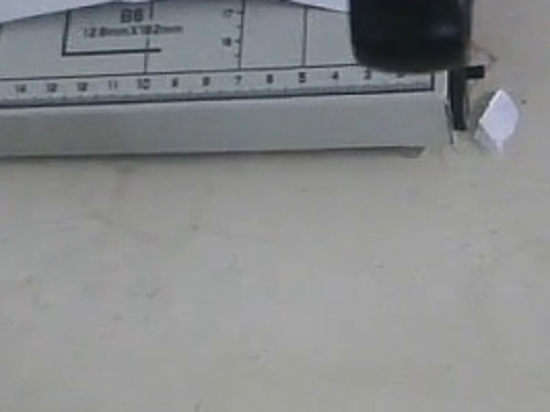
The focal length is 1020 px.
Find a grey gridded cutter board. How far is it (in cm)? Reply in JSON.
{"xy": [211, 73], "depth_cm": 31.5}
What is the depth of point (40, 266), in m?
0.348
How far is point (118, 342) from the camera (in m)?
0.335
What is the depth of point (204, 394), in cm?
32.6
